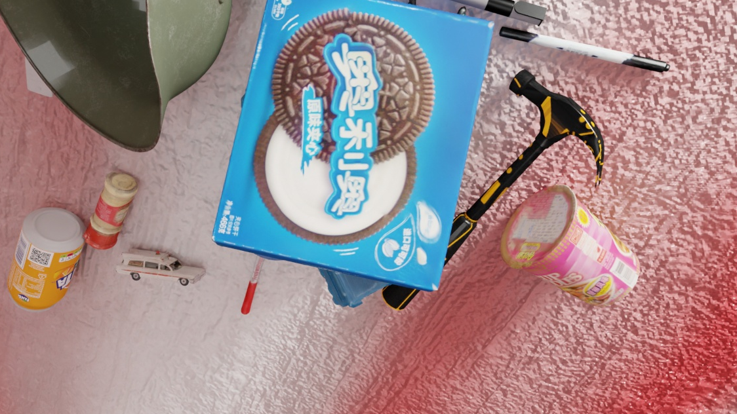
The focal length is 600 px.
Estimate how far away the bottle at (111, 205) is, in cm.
76.4
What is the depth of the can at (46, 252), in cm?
81.2
